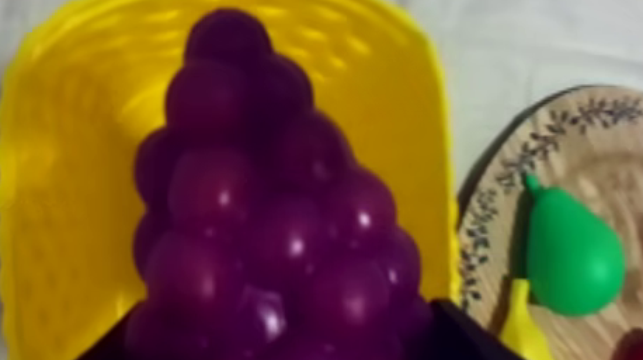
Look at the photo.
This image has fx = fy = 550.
Question: What distance is the banana at (521, 325) from the camera at in inches? Number only.
Answer: 12.7

Question: At what distance from the camera does the spot at (292, 100) appear in inches? Number only.
Answer: 4.5

Question: The spot at (442, 259) farther than the spot at (14, 243) by in inches? Number only.
Answer: 1.6

